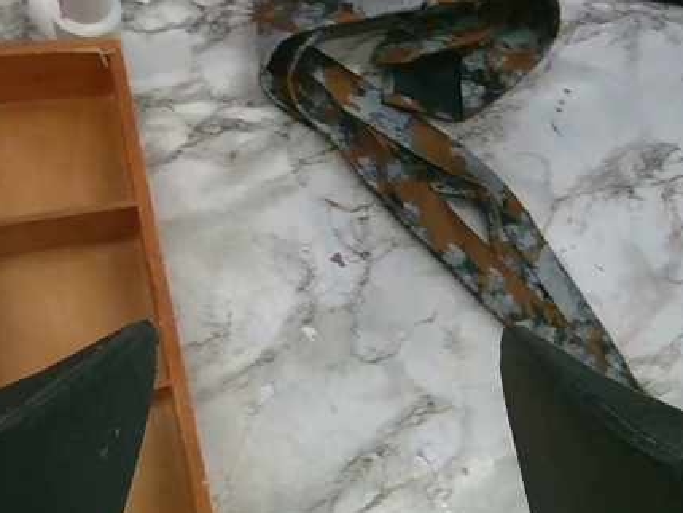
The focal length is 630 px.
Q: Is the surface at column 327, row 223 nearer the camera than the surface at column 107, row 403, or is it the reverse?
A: surface at column 107, row 403
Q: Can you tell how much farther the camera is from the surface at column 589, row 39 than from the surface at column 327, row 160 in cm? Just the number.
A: 9.4
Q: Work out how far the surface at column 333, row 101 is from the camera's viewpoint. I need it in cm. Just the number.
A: 38.7
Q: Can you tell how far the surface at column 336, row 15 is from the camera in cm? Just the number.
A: 35.6
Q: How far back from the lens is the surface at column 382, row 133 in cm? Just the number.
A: 39.5
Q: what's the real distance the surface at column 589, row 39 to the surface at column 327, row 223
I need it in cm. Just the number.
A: 27.0
